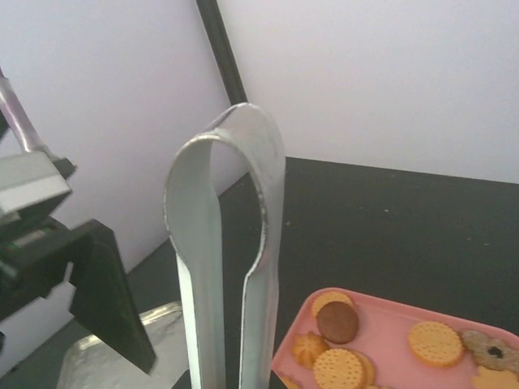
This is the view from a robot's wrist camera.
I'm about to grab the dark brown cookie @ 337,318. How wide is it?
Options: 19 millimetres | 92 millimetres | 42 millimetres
42 millimetres
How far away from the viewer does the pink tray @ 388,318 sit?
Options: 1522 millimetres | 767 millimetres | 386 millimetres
386 millimetres
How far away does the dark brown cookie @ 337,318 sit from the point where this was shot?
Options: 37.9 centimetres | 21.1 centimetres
37.9 centimetres
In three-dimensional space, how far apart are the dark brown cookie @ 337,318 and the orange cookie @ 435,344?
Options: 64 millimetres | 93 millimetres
93 millimetres
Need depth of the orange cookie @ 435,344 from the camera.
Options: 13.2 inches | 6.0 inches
13.2 inches
